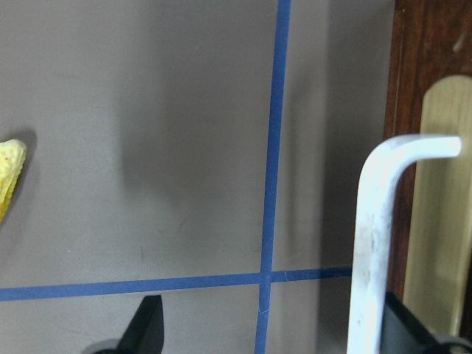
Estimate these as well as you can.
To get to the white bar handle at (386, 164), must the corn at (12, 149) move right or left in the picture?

right

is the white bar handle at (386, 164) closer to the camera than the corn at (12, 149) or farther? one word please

closer

